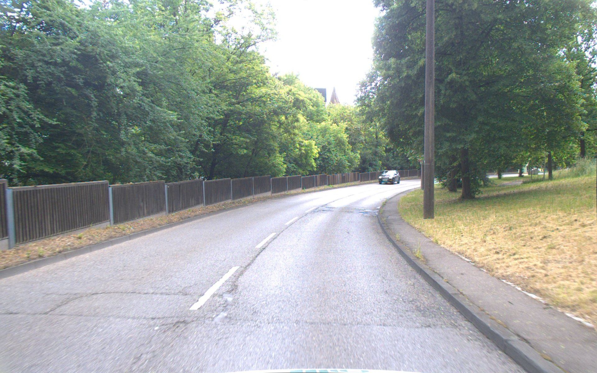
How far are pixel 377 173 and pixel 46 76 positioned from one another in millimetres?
52774

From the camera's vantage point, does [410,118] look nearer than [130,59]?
No

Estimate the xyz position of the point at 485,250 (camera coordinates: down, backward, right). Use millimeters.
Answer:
(1259, -9864, 3569)

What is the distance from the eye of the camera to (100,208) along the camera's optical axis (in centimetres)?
1214

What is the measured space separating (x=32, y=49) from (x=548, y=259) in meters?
14.8

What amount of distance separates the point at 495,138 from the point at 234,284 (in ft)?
57.4

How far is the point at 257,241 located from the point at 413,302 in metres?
6.50

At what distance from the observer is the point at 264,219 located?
744 inches

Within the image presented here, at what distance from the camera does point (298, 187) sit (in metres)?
39.0

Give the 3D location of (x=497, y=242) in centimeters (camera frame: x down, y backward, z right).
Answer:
(119, -1061, 411)

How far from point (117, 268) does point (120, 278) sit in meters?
1.02

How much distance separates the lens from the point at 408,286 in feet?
25.5

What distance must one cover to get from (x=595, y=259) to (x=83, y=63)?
17.0 m

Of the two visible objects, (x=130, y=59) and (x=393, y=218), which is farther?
(x=393, y=218)

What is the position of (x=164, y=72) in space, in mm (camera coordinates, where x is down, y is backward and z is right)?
(-3795, -18066, -4980)

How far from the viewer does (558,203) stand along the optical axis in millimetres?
15176

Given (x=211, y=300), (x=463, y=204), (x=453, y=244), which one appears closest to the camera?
(x=211, y=300)

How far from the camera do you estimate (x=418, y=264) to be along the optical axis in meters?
9.36

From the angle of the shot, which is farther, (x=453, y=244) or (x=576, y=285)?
(x=453, y=244)

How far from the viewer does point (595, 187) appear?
1832 cm

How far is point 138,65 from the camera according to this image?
17263 millimetres

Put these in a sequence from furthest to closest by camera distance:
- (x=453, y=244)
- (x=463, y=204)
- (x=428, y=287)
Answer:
(x=463, y=204) > (x=453, y=244) > (x=428, y=287)

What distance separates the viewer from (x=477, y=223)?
1407cm
